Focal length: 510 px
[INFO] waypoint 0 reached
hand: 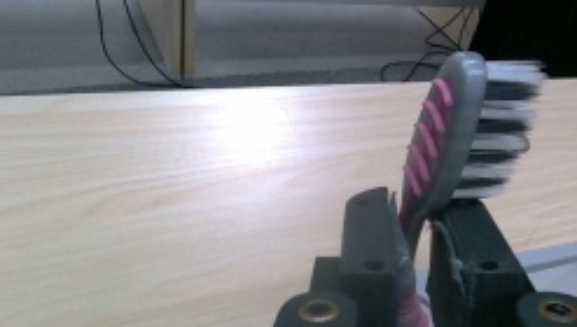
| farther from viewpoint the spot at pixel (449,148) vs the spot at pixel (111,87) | the spot at pixel (111,87) |
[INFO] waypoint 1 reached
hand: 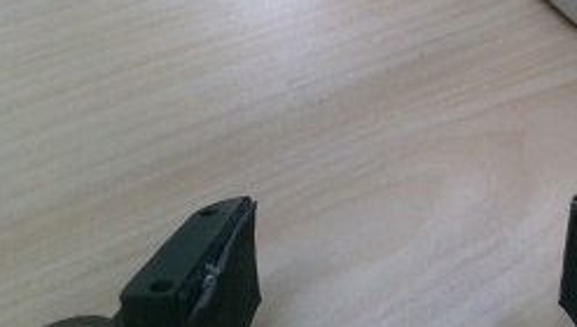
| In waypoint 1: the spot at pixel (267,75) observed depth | 15.6 centimeters |
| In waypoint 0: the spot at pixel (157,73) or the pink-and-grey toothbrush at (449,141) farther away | the spot at pixel (157,73) |
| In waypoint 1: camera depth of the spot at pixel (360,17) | 16.8 centimeters |
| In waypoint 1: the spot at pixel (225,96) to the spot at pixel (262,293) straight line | 6.1 centimeters |
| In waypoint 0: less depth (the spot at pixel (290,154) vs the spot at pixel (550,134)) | the spot at pixel (290,154) |
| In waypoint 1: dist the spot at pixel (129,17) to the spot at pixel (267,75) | 5.2 centimeters |
